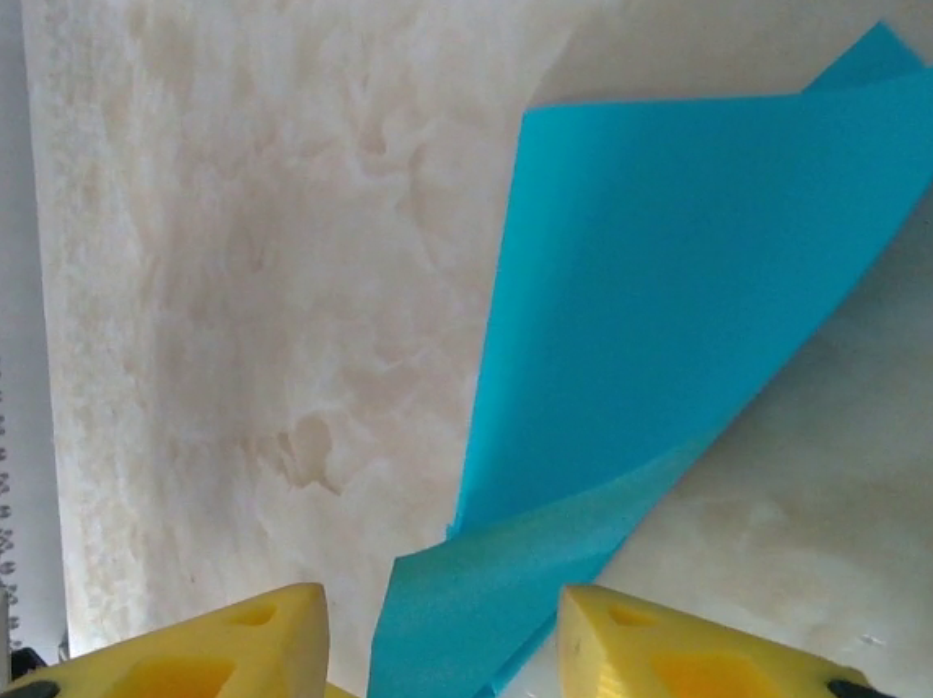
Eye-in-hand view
The off-center distance of the paper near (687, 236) from the gripper centerline is 0.04 metres right.
For the fingertips to be even with the paper, the arm must advance 0.04 metres.
To aim directly at the paper, the end effector must shift, in its own camera frame, up.
